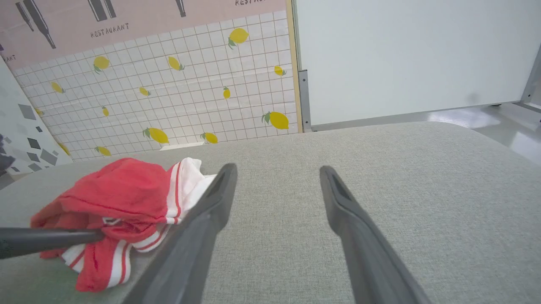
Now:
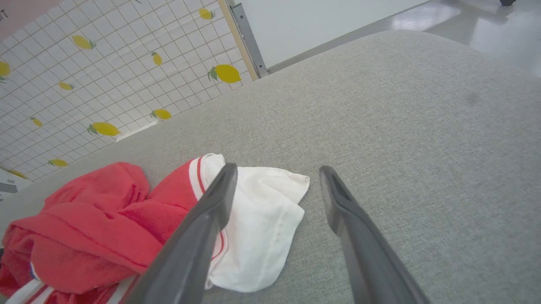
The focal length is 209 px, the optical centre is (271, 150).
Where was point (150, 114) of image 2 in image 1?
[201, 134]
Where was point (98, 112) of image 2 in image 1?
[159, 119]
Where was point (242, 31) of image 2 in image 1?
[300, 90]
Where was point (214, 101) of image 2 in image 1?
[281, 138]
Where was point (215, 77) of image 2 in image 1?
[267, 121]
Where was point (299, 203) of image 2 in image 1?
hidden
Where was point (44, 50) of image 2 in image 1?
[142, 60]
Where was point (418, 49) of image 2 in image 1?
[470, 143]
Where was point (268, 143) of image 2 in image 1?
hidden
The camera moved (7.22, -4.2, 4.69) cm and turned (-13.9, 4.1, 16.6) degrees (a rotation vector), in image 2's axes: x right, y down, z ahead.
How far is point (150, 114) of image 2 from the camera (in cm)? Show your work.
Match in image 1: (201, 134)
Lens distortion: small
Corrected for the turn = (201, 134) rotated by (13.9, -4.1, -16.6) degrees = (172, 105)
Parallax in x = 172 − 150 = 22 px
Pixels from centre = 172 − 271 = -99 px
Depth = (focal length × move right − pixels from centre × move ahead) ÷ parallax = (209 × 7.22 − (-99) × 4.69) ÷ 22 = (1508.98 − (-464.31)) ÷ 22 = 1973.29 ÷ 22 = 89.7 cm
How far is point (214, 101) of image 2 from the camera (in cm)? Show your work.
Match in image 1: (281, 138)
Lens distortion: small
Corrected for the turn = (281, 138) rotated by (13.9, -4.1, -16.6) degrees = (255, 86)
Parallax in x = 255 − 214 = 41 px
Pixels from centre = 255 − 271 = -16 px
Depth = (focal length × move right − pixels from centre × move ahead) ÷ parallax = (209 × 7.22 − (-16) × 4.69) ÷ 41 = (1508.98 − (-75.04)) ÷ 41 = 1584.02 ÷ 41 = 38.6 cm
